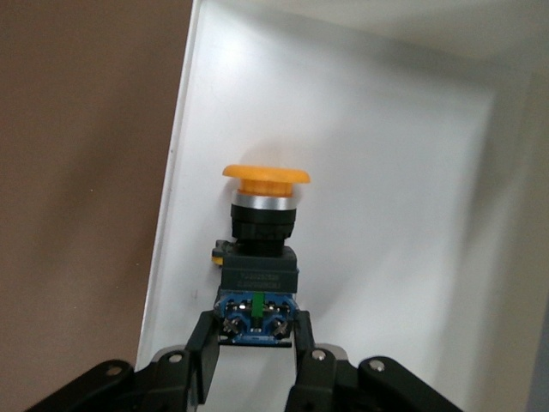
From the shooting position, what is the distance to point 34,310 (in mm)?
362

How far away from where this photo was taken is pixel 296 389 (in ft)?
0.302

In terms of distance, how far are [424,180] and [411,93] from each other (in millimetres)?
46

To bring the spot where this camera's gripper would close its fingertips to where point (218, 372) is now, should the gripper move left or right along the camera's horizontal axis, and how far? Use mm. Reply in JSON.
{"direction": "left", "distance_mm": 20}

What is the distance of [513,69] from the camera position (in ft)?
0.573

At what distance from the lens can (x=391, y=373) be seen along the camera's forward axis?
103 mm

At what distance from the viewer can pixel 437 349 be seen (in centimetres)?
18.6

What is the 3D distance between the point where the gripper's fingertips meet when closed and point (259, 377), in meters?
0.033

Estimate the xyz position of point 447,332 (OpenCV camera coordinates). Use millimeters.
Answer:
(96, 71, 186)

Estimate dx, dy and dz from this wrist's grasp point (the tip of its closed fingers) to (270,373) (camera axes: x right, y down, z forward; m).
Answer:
(0.008, 0.029, 0.012)

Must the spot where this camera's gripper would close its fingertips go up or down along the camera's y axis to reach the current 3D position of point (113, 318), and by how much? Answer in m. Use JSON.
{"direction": "down", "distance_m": 0.065}

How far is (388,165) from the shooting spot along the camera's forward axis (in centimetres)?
17.3

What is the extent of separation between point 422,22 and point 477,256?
4.91 inches

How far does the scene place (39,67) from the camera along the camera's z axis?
0.338 meters

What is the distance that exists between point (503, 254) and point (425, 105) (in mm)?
92

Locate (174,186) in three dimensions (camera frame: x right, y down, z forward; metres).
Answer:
(-0.048, -0.010, 0.157)

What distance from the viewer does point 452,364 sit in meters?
0.187

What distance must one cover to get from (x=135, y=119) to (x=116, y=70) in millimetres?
54

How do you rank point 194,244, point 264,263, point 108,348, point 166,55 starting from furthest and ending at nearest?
point 108,348, point 166,55, point 194,244, point 264,263

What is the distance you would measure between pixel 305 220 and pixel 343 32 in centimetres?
9.6

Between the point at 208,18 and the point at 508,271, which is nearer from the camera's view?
the point at 208,18

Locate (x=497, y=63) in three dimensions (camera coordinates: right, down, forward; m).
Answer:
(0.117, -0.076, 0.173)

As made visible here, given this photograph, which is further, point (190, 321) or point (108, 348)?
point (108, 348)

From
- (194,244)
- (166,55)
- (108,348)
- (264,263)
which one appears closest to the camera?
(264,263)

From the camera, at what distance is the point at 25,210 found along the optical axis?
350mm

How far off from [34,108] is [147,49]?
13.1cm

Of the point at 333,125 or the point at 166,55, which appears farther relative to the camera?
the point at 166,55
